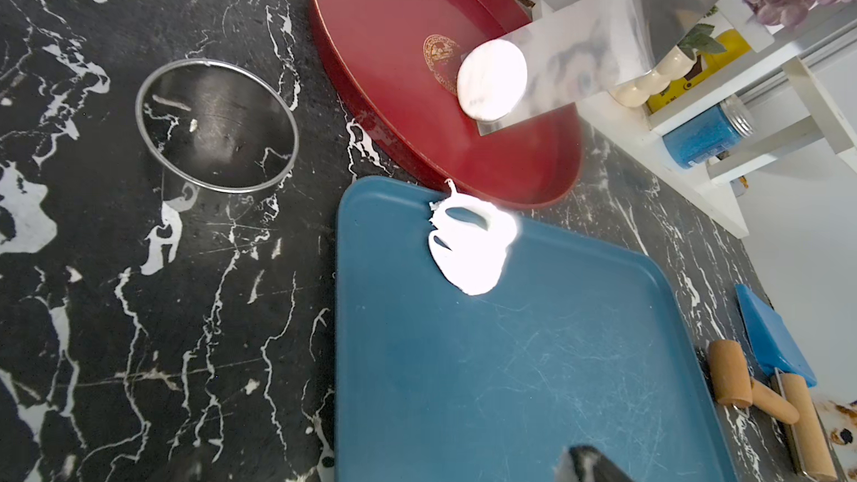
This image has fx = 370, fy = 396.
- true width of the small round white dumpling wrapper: 60 mm
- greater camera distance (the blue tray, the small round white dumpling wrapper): The small round white dumpling wrapper
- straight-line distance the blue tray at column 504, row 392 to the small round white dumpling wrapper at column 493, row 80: 241 mm
